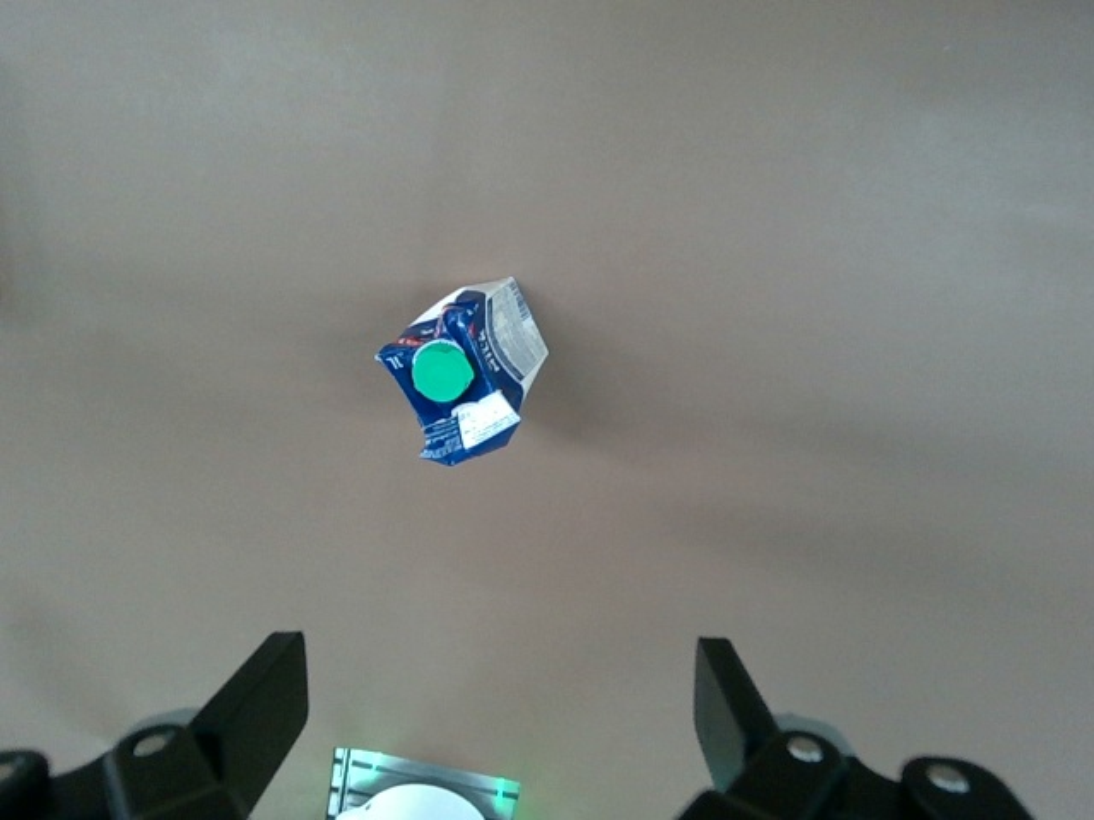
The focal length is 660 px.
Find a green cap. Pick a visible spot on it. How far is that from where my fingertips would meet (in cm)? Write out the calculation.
Where the fingertips would meet: at (507, 653), depth ~ 16.4 cm
Green cap: at (441, 374), depth ~ 36.1 cm
Forward = object depth - fingertip depth = 36.1 - 16.4 = 19.7 cm
Right of the fingertips ~ -4.9 cm
Down from the fingertips ~ -8.0 cm
Total distance = sqrt(forward**2 + right**2 + down**2) = sqrt(19.7**2 + (-4.9)**2 + (-8.0)**2) = 21.8 cm
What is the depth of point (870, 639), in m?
0.614
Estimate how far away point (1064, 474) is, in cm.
56.0
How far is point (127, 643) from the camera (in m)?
0.655
